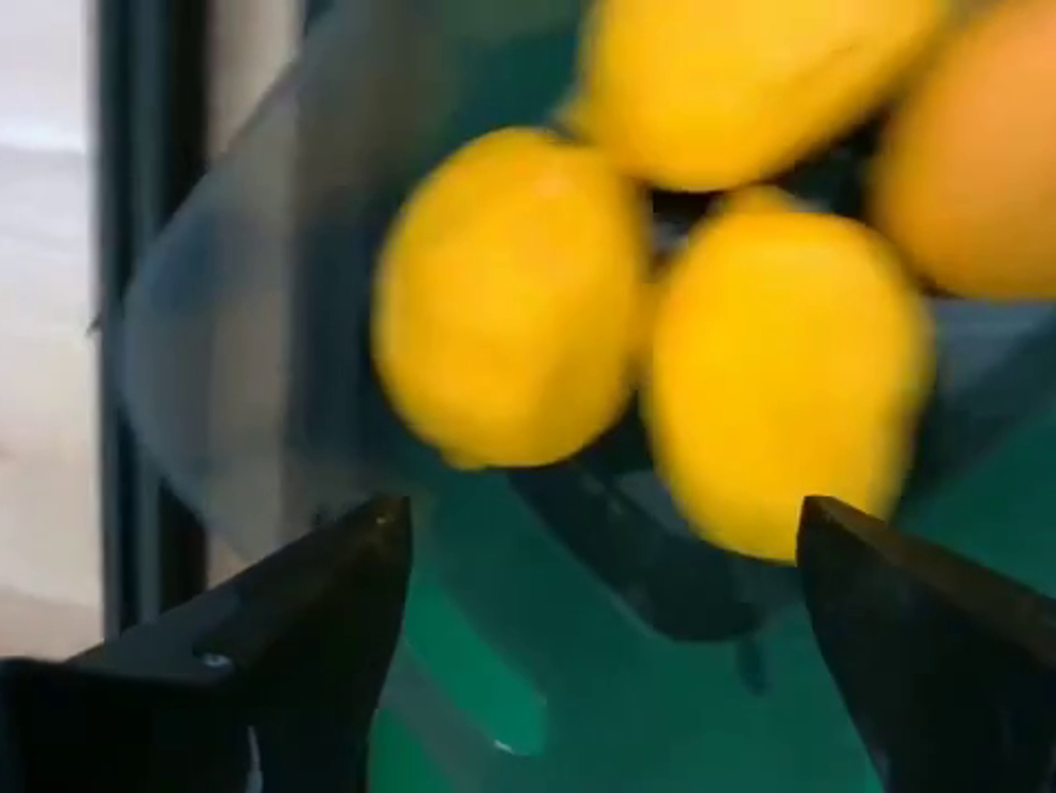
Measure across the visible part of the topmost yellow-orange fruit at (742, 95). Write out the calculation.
Physical span ≈ 5.0 cm
Edge pixels: (587, 95), (884, 95)
Apparent span = 884 - 587 = 297 px
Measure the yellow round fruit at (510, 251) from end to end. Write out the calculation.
Physical span ≈ 6.6 cm
Edge pixels: (510, 129), (510, 466)
Apparent span = 466 - 129 = 337 px
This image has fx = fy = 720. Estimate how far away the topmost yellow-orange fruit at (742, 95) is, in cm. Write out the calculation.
Distance from the camera = focal length · physical span / apparent span = 720 · 5.0 / 297 = 12.1 cm
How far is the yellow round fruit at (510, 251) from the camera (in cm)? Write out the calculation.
Distance from the camera = focal length · physical span / apparent span = 720 · 6.6 / 337 = 14.1 cm
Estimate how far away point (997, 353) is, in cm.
16.4
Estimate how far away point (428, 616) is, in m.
0.203
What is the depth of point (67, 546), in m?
0.222
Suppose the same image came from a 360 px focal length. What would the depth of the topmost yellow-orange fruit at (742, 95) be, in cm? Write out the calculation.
Distance from the camera = focal length · physical span / apparent span = 360 · 5.0 / 297 = 6.1 cm
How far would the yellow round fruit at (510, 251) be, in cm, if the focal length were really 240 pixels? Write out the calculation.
Distance from the camera = focal length · physical span / apparent span = 240 · 6.6 / 337 = 4.7 cm
